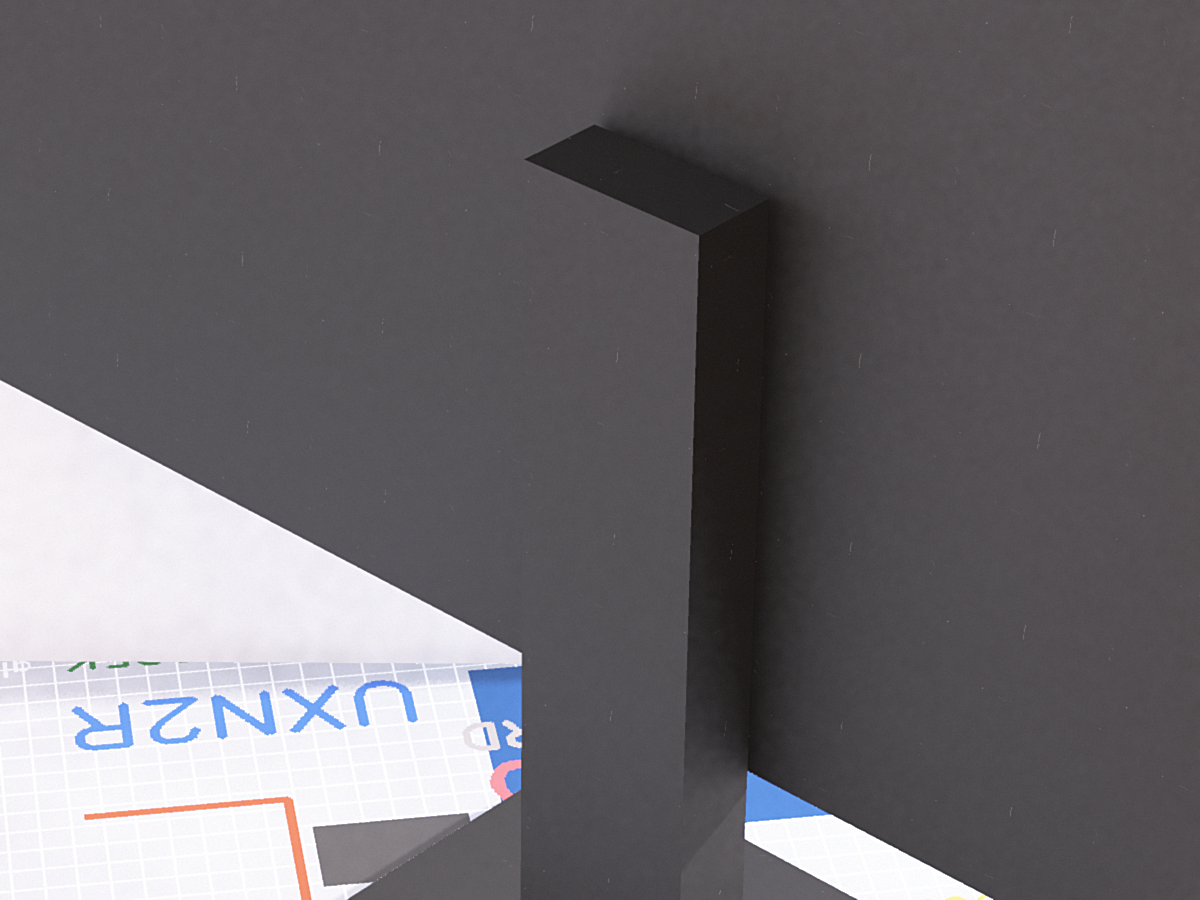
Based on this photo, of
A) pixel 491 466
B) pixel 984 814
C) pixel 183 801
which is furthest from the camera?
pixel 183 801

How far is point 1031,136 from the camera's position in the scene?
970 millimetres

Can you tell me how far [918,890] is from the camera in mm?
1266

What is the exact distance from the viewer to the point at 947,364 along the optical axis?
1.01 meters

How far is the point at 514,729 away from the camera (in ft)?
4.37

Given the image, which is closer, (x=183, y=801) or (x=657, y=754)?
(x=657, y=754)

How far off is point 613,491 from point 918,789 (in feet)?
0.34

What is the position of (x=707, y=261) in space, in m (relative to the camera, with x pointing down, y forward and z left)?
(-0.044, 1.022, -0.025)

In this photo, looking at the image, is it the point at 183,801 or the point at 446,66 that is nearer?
the point at 446,66

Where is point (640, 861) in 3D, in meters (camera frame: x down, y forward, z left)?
(0.105, 1.120, -0.010)

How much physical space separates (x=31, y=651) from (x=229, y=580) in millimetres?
67

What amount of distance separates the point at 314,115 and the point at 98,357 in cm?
14.0

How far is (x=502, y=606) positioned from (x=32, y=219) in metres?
0.19

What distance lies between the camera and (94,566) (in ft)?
4.40

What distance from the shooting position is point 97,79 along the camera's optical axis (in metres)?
1.19

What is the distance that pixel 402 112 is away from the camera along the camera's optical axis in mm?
1112

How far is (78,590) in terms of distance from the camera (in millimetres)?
1347

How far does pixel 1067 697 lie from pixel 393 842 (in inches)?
12.17

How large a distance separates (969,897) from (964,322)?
30.3 cm

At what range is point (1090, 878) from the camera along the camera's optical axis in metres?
1.05

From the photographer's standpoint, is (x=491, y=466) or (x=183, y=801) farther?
(x=183, y=801)

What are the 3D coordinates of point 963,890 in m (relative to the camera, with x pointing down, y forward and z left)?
(0.127, 1.267, -0.104)

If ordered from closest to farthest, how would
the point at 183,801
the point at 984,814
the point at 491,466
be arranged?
the point at 984,814 → the point at 491,466 → the point at 183,801
